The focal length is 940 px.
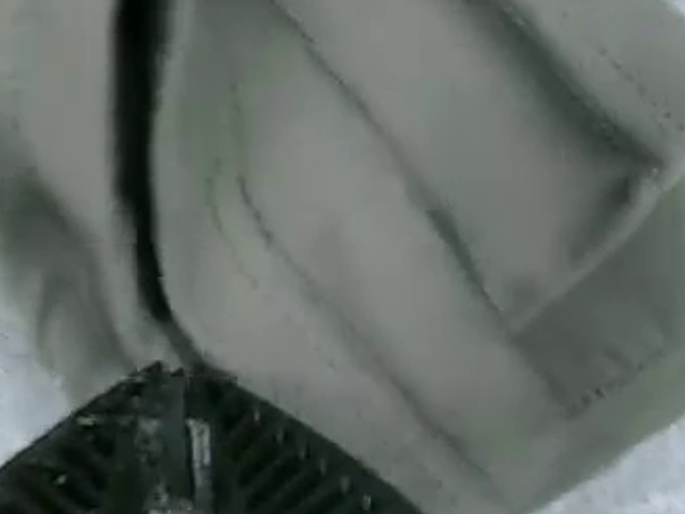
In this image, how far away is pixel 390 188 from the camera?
159 mm

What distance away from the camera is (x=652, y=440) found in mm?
198

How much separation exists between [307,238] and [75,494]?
67 millimetres

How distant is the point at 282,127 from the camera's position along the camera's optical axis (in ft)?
0.50

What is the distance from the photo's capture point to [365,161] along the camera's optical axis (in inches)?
6.17

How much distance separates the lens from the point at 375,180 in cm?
15.8

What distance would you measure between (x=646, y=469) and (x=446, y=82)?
9.6 cm

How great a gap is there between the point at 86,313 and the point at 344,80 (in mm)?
55

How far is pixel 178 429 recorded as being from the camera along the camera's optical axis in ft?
0.39

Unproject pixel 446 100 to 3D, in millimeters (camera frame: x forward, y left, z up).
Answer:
(156, -17, 25)

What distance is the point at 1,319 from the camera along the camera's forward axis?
0.15m

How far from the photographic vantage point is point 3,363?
151 millimetres

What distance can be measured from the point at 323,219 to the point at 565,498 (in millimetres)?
83

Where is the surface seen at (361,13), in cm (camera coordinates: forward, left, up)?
(14.9, -0.3, 3.8)

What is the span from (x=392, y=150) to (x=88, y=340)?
0.191 feet

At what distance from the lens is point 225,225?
15.2 centimetres

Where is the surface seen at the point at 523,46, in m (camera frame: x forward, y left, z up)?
(0.157, -0.029, 0.034)
